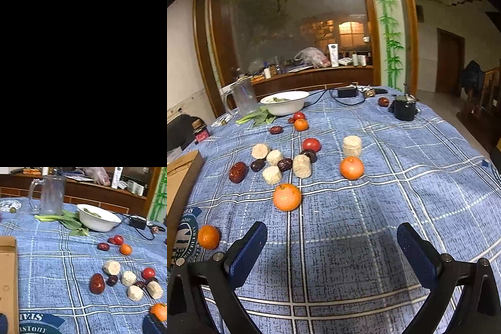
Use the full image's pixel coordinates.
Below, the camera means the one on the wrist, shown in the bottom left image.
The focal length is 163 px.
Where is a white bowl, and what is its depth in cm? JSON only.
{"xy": [99, 218], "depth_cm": 45.2}
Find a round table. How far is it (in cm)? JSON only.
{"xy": [50, 258], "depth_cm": 35.1}
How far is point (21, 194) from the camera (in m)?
1.068
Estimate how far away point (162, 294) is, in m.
0.297
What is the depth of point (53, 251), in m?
0.373
